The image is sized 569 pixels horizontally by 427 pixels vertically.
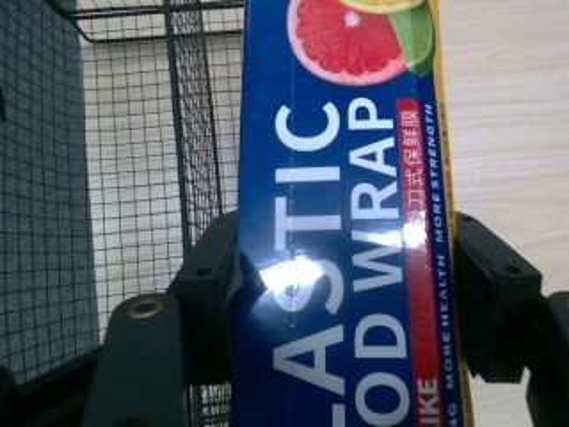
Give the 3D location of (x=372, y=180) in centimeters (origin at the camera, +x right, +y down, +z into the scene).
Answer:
(2.0, -0.7, 8.5)

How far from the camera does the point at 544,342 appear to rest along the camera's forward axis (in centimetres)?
6.5

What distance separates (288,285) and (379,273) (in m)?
0.019

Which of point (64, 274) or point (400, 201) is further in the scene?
point (64, 274)

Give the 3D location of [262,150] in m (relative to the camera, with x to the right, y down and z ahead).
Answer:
(-0.005, -0.015, 0.089)

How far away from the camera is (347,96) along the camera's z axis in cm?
9.0

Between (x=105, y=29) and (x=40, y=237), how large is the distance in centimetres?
83.2

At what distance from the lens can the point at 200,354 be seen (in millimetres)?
76

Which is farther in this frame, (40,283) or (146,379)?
(40,283)

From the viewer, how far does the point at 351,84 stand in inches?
3.58

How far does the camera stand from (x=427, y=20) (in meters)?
0.093

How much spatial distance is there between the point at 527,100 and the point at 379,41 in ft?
1.240

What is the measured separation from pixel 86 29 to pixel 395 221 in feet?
1.375

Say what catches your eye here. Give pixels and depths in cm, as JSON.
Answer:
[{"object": "plastic wrap box", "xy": [345, 221], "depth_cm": 8.4}]

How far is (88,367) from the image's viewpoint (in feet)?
0.219

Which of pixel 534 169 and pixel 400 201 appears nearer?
pixel 400 201

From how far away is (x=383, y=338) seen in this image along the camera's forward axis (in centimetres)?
7.7

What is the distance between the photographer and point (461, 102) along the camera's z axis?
1.262 feet
